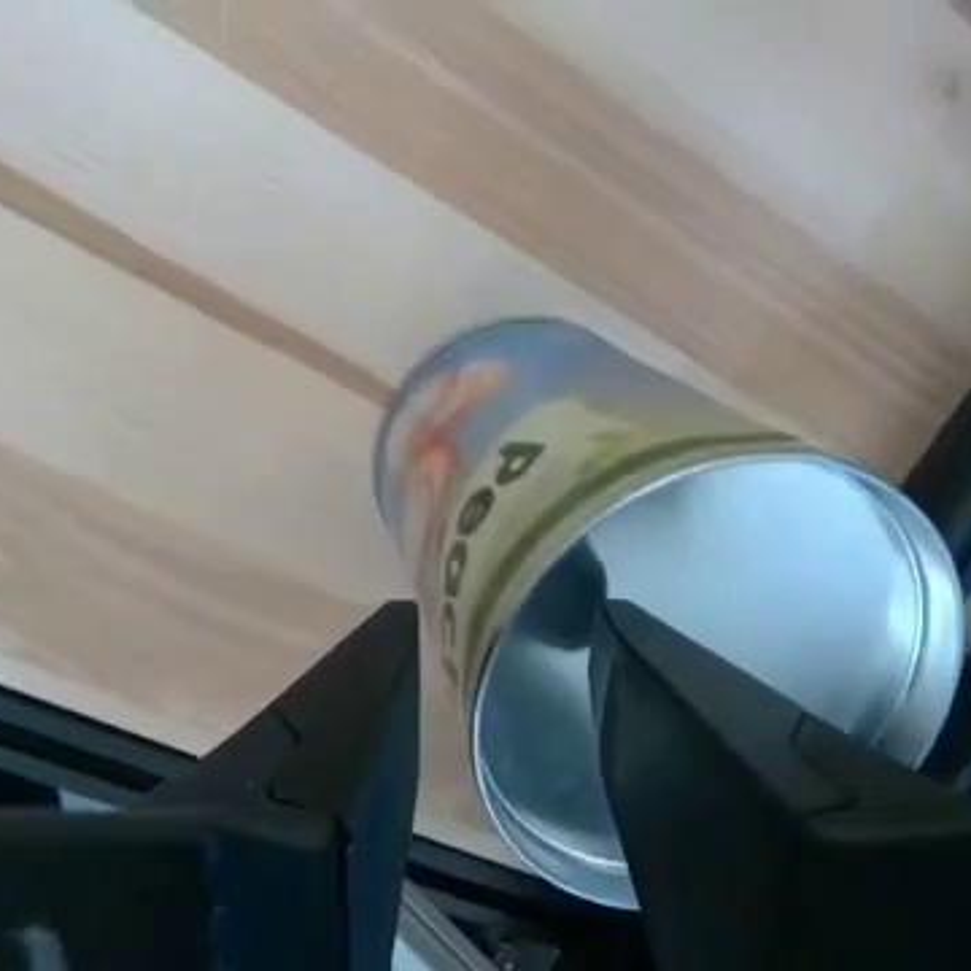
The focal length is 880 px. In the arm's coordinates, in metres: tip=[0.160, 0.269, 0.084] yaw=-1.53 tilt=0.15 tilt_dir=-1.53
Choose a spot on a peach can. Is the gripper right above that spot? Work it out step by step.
Peach can: pixel (767, 594)
Spot straight below the gripper: (507, 638)
Offset right in the image ≈ 0.032 m
Offset up in the image ≈ 0.005 m
Image right, in the arm's axes = (cos(yaw), sin(yaw)) = (cos(-1.53), sin(-1.53)) = (0.041, -0.999)
Image up, in the arm's axes = (-sin(yaw), cos(yaw)) = (0.999, 0.041)
Move = offset right · image right + offset up · image up = 0.032 · (0.041, -0.999) + 0.005 · (0.999, 0.041) = (0.006, -0.032) m
Target = tip + move = (0.160, 0.269) + (0.006, -0.032) = (0.166, 0.237) m
Distance to move = √(0.006² + (-0.032)²) = 0.033 m
Lined up (within 0.02 m)? 0.033 ≥ 0.02, so no
